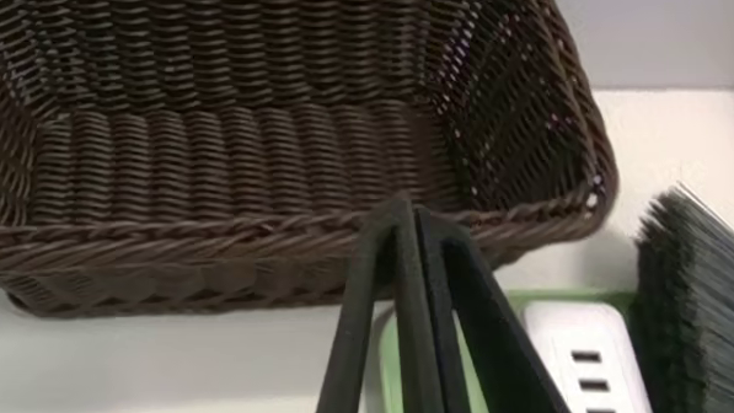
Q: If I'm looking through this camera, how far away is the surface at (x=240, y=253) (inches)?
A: Looks like 11.4 in.
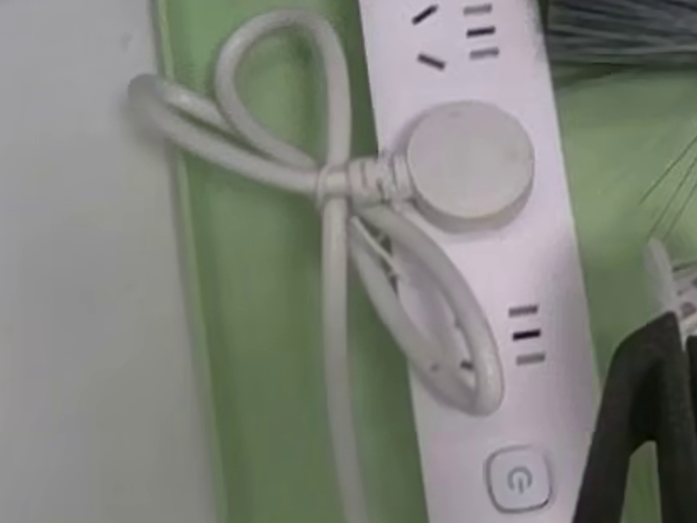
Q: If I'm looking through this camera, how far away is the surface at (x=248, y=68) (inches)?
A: Looks like 13.8 in.
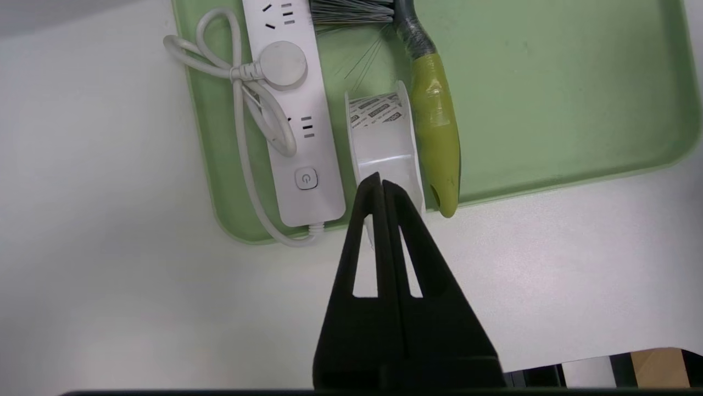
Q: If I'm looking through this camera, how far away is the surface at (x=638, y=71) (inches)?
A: Looks like 10.8 in.
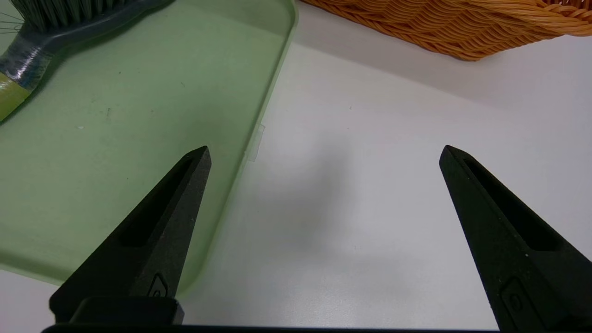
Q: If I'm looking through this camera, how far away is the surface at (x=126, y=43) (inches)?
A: Looks like 9.3 in.
